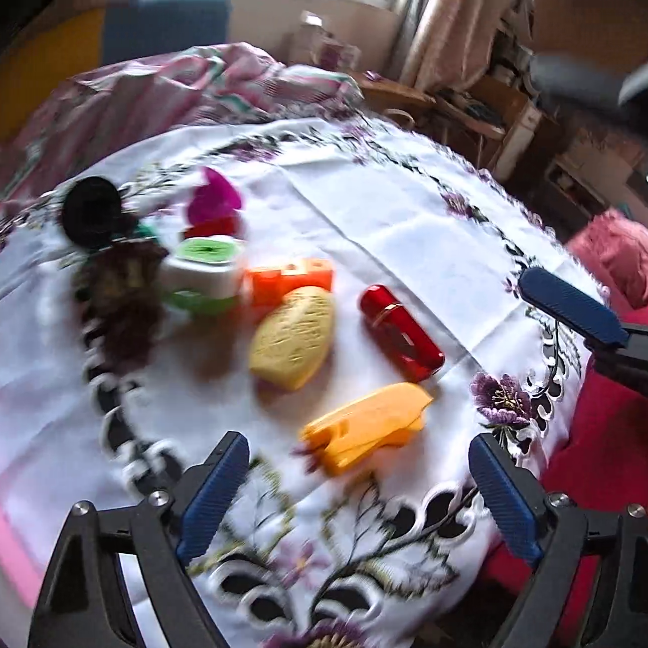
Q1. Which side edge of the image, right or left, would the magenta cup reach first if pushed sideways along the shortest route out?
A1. left

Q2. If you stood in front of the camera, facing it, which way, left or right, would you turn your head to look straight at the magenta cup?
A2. right

